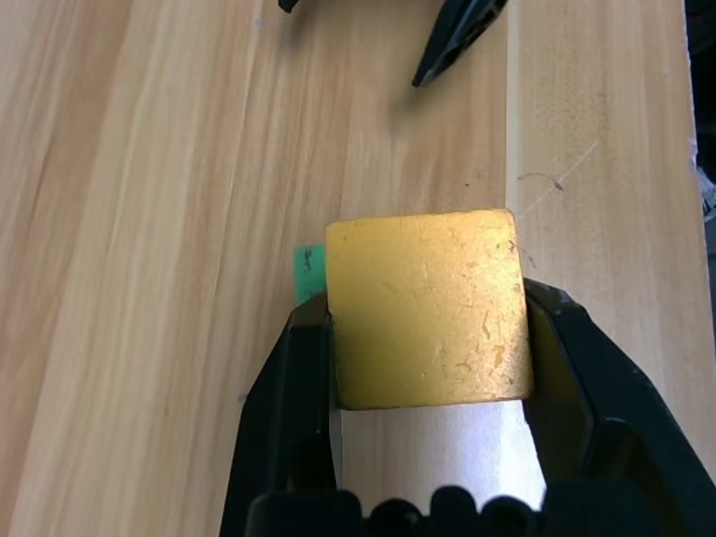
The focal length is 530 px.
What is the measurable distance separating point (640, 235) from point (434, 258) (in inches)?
6.98

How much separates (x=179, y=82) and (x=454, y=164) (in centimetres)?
15.8

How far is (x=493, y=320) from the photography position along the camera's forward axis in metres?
0.11

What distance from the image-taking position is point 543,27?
28.3 centimetres

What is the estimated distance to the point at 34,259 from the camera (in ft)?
0.89

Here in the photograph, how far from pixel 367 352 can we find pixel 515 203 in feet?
0.56

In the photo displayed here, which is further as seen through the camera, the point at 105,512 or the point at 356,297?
the point at 105,512

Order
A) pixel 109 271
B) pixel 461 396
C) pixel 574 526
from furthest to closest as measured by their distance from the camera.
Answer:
pixel 109 271
pixel 461 396
pixel 574 526

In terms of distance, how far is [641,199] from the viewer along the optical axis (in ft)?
0.83

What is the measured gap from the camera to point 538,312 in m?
0.10

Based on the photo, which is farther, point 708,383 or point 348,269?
point 708,383

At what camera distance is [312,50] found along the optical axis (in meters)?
0.29

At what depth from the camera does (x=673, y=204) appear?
250 millimetres

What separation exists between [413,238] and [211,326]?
165 millimetres

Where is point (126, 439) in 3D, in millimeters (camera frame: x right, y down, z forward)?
(-107, 79, 241)

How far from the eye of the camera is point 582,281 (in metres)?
0.24

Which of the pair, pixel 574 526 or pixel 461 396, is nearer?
pixel 574 526

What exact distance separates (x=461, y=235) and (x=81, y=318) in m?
0.22

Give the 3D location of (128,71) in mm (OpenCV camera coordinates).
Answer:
(-130, -111, 301)

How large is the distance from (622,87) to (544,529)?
0.27 meters

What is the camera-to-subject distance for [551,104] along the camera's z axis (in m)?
0.27

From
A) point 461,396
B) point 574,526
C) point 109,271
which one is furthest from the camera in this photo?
point 109,271

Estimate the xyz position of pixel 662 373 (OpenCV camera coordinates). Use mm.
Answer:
(132, 46, 229)
